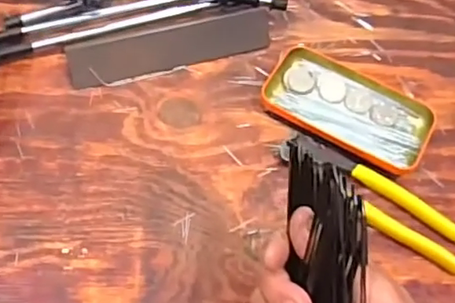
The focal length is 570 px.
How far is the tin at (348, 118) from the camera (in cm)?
50.6
